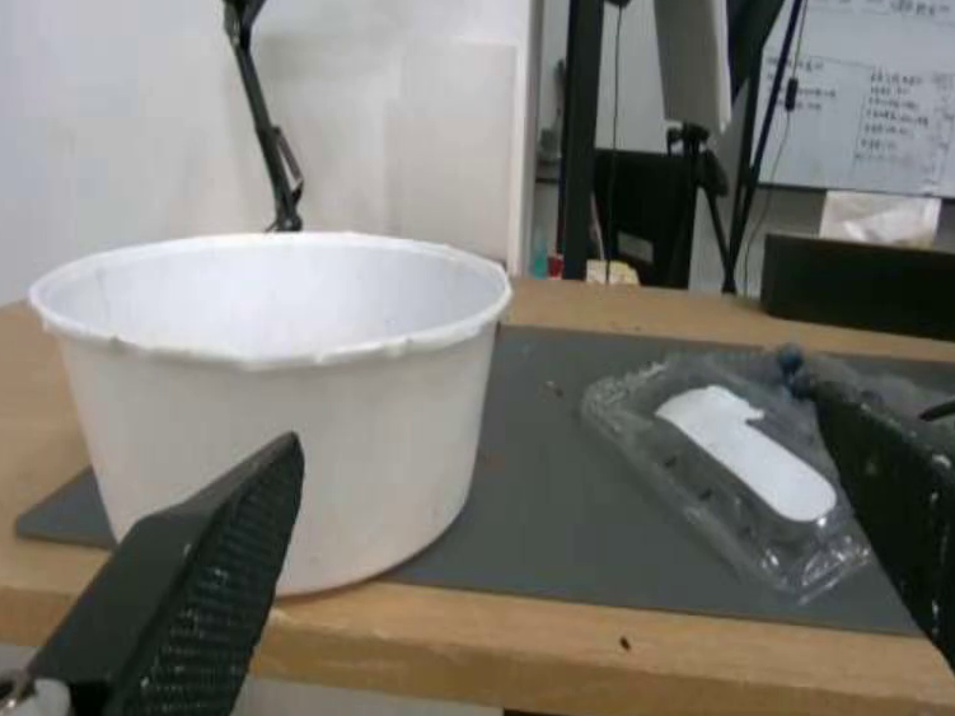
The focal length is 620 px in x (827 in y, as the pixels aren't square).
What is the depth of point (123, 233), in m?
0.911
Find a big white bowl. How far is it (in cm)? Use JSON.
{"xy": [276, 385], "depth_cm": 22.6}
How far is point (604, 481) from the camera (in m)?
0.373
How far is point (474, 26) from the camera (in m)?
0.819
